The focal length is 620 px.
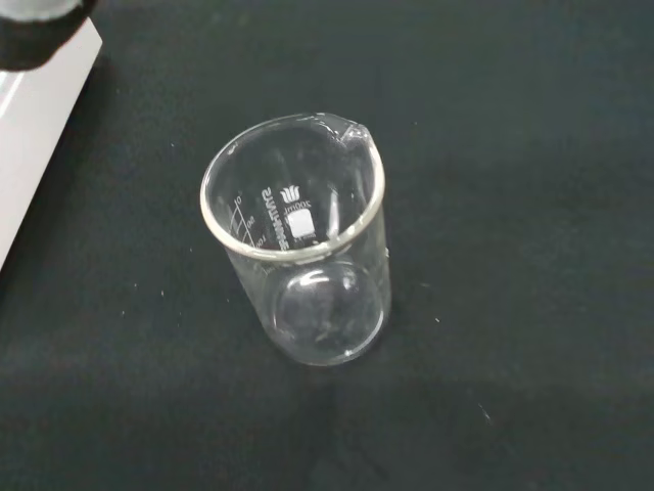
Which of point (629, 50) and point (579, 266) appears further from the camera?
point (629, 50)

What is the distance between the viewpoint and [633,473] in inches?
9.46

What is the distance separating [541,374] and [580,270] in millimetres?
57

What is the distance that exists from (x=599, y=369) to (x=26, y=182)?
0.295 m

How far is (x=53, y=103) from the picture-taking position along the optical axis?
0.357m

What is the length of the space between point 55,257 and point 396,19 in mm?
253

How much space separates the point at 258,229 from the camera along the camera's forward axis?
0.794 feet

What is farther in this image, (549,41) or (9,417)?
(549,41)

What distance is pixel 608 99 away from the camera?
1.143ft

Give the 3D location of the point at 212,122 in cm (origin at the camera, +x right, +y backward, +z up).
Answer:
(-7.0, -37.2, 7.4)

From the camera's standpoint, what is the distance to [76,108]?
1.281ft

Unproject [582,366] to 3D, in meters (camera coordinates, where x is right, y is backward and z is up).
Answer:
(0.107, -0.266, -0.051)

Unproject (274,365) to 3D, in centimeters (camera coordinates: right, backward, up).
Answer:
(-2.5, -28.1, -5.4)

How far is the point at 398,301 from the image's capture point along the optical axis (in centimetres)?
29.2

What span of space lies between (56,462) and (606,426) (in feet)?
0.745

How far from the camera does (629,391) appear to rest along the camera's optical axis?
0.846ft

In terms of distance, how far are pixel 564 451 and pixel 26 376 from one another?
0.778ft

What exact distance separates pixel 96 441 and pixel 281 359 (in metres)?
0.085

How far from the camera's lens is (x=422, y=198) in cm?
32.4

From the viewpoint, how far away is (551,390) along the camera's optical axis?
0.262 meters

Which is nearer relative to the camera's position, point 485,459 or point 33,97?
point 485,459
